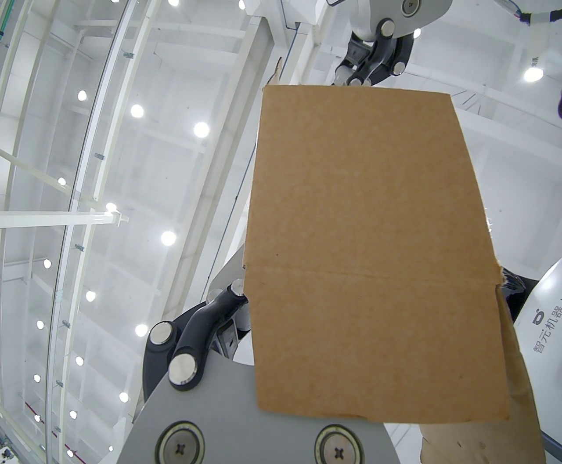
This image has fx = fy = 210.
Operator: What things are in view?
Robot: Brown cardboard, robot gripper parts, ceiling lights, white beams
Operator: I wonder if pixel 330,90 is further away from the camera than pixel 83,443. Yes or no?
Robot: no
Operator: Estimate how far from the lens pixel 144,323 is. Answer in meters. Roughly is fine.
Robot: 4.2 metres
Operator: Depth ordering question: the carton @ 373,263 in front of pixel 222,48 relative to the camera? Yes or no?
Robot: yes
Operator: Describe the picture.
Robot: A piece of brown cardboard is in front of grey and black robot gripper parts, with a white ceiling dotted with lights behind it.
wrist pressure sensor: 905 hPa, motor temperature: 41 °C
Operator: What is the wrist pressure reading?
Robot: 905 hPa
